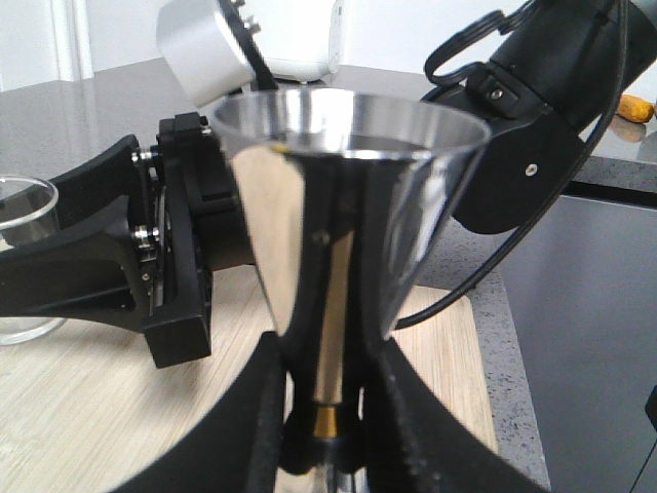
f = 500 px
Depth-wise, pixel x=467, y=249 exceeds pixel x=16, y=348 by 16.9 cm.
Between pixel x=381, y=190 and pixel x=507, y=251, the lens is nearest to pixel x=381, y=190.
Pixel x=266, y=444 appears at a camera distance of 7.3 cm.
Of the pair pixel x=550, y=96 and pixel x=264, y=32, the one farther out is pixel x=264, y=32.
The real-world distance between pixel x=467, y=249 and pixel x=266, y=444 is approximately 33.7 cm.
